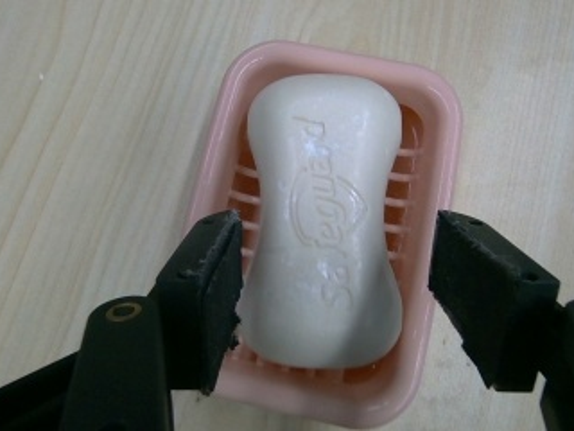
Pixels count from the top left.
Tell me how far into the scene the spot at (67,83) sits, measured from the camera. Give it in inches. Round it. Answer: 7 in
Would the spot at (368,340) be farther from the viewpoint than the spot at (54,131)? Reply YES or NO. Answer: NO
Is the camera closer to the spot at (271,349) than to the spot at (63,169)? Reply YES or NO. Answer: YES
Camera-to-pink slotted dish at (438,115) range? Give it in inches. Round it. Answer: 5 in
